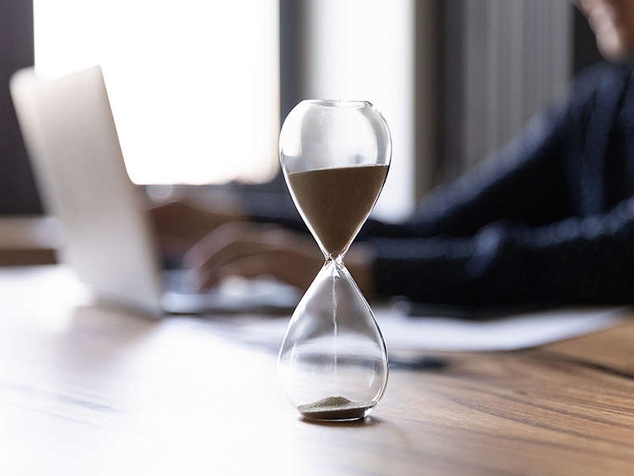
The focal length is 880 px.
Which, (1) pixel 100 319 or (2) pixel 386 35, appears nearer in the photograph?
(1) pixel 100 319

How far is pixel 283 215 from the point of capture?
1.55 metres

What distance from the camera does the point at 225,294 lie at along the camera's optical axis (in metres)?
1.12

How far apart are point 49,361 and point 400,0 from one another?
2.67 metres

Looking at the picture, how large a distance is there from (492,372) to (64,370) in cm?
30

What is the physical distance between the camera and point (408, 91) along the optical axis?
3.11 m

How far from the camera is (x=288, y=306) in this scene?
38.9 inches

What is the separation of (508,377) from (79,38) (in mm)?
2305

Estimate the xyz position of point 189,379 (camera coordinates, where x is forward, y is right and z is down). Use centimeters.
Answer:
(59, -9, 10)

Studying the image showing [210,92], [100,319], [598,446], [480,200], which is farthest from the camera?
[210,92]

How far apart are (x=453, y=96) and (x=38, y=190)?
1466 mm

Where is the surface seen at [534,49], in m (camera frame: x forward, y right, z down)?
(2.99, 0.74, -0.64)

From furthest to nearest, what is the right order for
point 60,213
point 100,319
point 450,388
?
point 60,213, point 100,319, point 450,388

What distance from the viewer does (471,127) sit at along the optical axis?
312cm

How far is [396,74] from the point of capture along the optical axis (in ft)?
10.3

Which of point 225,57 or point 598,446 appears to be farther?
point 225,57

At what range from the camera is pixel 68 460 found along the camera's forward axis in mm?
388

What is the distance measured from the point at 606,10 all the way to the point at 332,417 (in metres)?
1.14

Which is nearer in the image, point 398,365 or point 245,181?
point 398,365

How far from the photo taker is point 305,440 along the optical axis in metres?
0.43

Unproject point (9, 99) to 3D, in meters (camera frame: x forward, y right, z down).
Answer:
(2.53, -0.88, -0.40)

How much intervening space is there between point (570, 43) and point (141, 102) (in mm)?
1420

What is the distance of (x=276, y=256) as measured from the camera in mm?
1074
